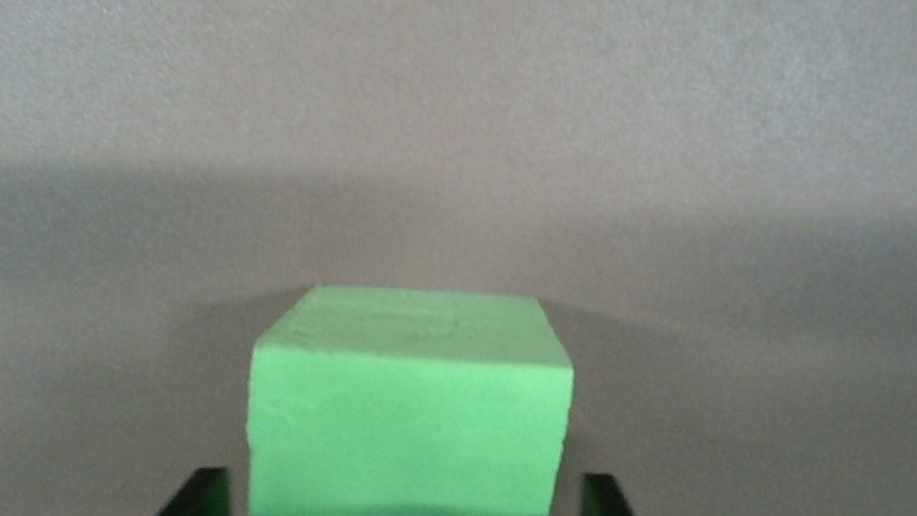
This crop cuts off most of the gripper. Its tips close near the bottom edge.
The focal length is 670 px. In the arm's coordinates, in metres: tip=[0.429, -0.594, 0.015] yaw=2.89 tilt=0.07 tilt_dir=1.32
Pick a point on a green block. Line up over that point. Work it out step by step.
Green block: pixel (407, 434)
Going straight down, the gripper lands at: (405, 512)
Gap right in the image ≈ 0.004 m
Gap up in the image ≈ 0.037 m
Image right, in the arm's axes = (cos(yaw), sin(yaw)) = (cos(2.89), sin(2.89)) = (-0.969, 0.249)
Image up, in the arm's axes = (-sin(yaw), cos(yaw)) = (-0.249, -0.969)
Move = gap right * image right + gap up * image up = 0.004 * (-0.969, 0.249) + 0.037 * (-0.249, -0.969) = (-0.013, -0.035) m
New position = tip + move = (0.429, -0.594) + (-0.013, -0.035) = (0.416, -0.629) m
Length of the move = sqrt((-0.013)^2 + (-0.035)^2) = 0.037 m
Lined up before moving (within 0.02 m)? 0.037 >= 0.02, so no
